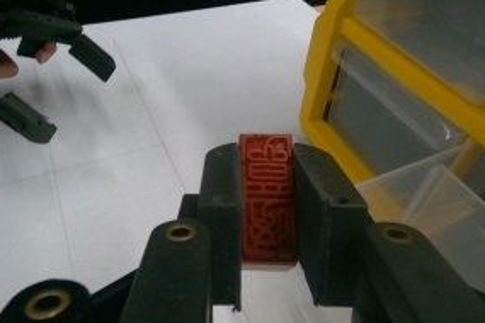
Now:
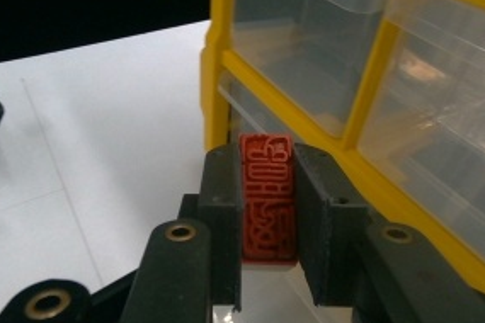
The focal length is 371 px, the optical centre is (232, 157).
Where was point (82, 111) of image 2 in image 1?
[173, 74]
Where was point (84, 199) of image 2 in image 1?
[182, 156]
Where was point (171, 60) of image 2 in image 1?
[254, 32]
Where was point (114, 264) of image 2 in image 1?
hidden
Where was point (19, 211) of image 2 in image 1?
[123, 161]
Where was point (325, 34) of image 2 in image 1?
out of view
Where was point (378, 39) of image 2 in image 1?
out of view
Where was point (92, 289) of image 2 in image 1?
hidden
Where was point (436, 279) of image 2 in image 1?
on the gripper
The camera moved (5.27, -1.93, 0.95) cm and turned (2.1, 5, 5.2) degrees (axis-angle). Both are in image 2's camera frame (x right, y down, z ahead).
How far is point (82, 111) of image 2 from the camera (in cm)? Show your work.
Same point in image 1: (173, 74)
Lens distortion: small
With the camera's turn undone = (173, 74) rotated by (-2.1, -5, -5.2) degrees = (133, 94)
Parallax in x = 133 - 82 = 51 px
Pixels from centre = 133 - 232 = -99 px
Depth = (focal length * move right - pixels from centre * move ahead) / parallax = (371 * 5.27 - (-99) * 0.95) / 51 = (1955.17 - (-94.05)) / 51 = 2049.22 / 51 = 40.2 cm
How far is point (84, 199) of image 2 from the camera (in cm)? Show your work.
Same point in image 1: (182, 156)
Lens distortion: small
With the camera's turn undone = (182, 156) rotated by (-2.1, -5, -5.2) degrees = (149, 176)
Parallax in x = 149 - 84 = 65 px
Pixels from centre = 149 - 232 = -83 px
Depth = (focal length * move right - pixels from centre * move ahead) / parallax = (371 * 5.27 - (-83) * 0.95) / 65 = (1955.17 - (-78.85)) / 65 = 2034.02 / 65 = 31.3 cm
